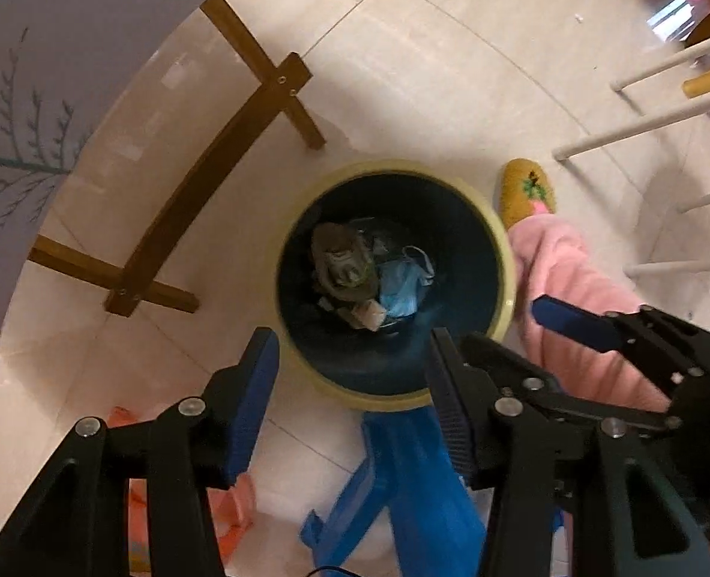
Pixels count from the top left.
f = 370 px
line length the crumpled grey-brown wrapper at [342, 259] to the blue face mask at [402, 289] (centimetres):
14
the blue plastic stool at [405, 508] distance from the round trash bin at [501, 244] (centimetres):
33
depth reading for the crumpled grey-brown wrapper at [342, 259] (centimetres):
47
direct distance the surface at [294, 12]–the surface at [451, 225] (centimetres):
53
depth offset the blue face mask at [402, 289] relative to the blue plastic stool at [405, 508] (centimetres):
18
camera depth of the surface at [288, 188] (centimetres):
60
